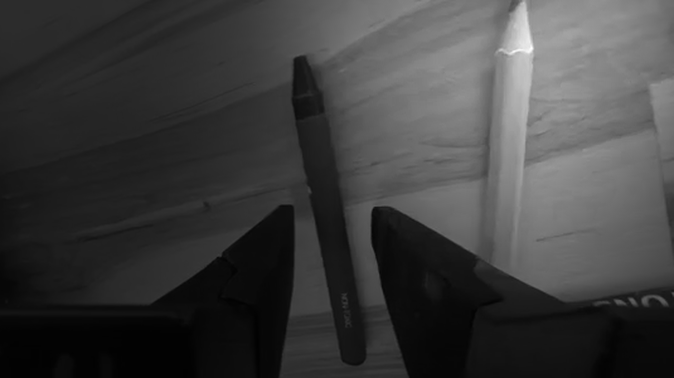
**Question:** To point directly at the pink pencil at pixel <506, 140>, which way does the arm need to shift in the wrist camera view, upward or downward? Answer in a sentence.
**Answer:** For the fingers to point right at the pink pencil at pixel <506, 140>, the wrist-cam view says move up.

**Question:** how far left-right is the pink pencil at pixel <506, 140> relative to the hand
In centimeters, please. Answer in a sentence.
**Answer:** The left/right displacement of the pink pencil at pixel <506, 140> relative to the tool tip is 3.2 cm to the right.

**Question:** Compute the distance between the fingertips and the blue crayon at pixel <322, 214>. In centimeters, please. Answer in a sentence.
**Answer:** From the end effector fingertips to the blue crayon at pixel <322, 214> it is 1.1 cm.

